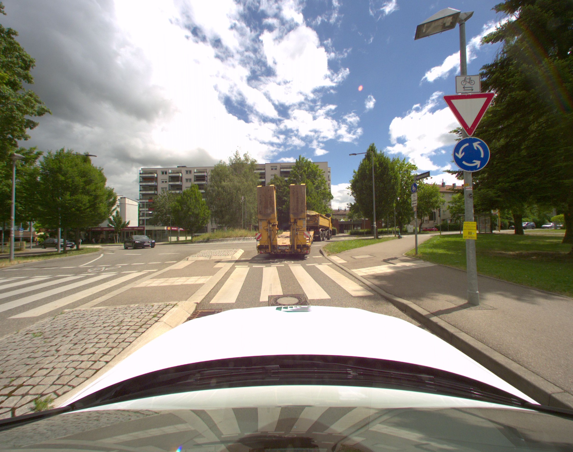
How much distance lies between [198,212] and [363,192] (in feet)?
93.1

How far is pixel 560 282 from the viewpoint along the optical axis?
14.7ft

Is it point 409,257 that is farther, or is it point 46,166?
point 46,166

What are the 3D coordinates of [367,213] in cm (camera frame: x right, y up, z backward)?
(809, 121, -2265)

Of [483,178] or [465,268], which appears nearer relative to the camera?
[465,268]

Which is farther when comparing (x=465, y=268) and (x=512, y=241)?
(x=512, y=241)

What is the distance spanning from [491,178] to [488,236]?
53.7 feet

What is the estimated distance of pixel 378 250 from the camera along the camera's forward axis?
36.2 feet

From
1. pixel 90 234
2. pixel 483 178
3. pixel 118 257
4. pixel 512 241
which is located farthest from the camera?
pixel 90 234

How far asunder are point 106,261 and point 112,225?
39597 mm

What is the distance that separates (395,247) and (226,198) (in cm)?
3922

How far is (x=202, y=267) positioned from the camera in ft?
26.6

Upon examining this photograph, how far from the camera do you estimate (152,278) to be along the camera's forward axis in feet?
21.5

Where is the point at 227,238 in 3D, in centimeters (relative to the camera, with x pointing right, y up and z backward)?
(-651, -144, -2222)

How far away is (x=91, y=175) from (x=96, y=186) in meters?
0.85

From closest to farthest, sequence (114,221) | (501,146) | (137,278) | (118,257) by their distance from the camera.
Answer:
(501,146) < (137,278) < (118,257) < (114,221)

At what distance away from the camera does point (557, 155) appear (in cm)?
714

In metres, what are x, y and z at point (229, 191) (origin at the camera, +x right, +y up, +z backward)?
(-14.16, 7.66, -49.85)

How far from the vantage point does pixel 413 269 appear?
21.1 feet

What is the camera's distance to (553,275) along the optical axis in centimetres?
511

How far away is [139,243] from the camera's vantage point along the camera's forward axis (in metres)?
20.9

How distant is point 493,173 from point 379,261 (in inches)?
229

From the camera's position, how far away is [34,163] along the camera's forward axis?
1350 centimetres
